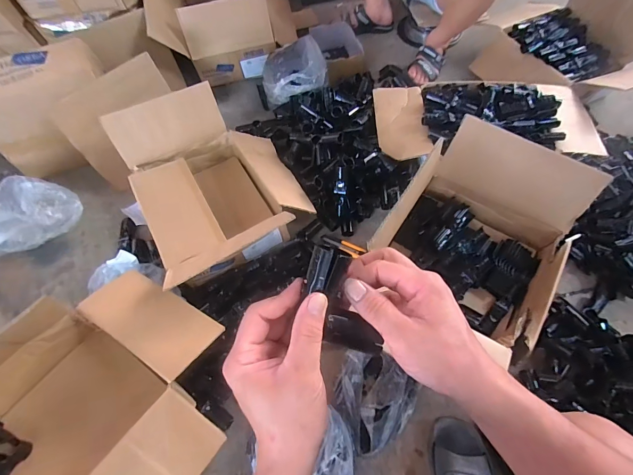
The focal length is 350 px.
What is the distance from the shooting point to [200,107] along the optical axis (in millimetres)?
882

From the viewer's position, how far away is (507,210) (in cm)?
78.1

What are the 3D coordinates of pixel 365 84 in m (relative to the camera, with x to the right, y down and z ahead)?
(0.150, -0.466, 1.060)

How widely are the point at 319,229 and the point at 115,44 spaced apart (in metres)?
0.842

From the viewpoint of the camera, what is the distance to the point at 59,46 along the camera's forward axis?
88.7cm

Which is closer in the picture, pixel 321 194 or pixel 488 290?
pixel 488 290

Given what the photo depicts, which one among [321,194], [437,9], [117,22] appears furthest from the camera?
[437,9]

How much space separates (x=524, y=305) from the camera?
2.432 ft

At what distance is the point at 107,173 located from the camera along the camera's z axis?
97.5 centimetres

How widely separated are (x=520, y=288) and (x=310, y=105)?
0.734m

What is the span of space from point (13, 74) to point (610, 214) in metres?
1.511

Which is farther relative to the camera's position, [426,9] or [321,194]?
[426,9]

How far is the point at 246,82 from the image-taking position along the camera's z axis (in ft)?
4.070

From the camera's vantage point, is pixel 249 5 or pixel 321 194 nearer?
pixel 321 194

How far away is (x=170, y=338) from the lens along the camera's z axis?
656 mm

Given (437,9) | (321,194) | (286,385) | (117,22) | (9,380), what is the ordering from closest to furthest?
(286,385) < (9,380) < (321,194) < (117,22) < (437,9)

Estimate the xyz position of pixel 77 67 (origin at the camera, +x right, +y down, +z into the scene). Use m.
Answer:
(-0.602, -0.428, 0.875)

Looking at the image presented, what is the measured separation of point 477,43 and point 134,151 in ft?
4.031

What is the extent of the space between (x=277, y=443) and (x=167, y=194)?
71.2cm

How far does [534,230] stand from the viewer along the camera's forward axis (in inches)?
30.26

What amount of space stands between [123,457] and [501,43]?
147.9 centimetres

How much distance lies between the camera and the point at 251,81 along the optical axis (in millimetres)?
1245

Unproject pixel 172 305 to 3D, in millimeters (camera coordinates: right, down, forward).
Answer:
(-291, 137, 698)
